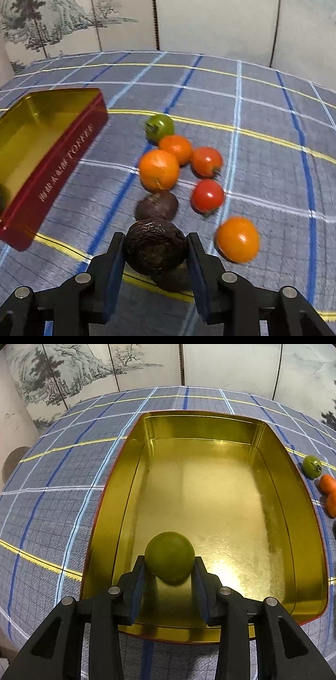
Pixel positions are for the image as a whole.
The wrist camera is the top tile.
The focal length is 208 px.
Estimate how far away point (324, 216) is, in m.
0.175
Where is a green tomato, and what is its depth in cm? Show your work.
Pixel: (159, 127)
Edge pixels: (145, 136), (171, 118)
Apparent size = √((171 - 145)² + (136 - 118)²) = 32 px
Physical size ≈ 3.8 cm
Distance from the camera = focal length × physical size / apparent size = 208 × 3.8 / 32 = 24.7 cm
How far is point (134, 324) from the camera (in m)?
0.138
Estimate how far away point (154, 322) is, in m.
0.138
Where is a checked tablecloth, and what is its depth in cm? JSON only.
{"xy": [291, 145], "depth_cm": 24.3}
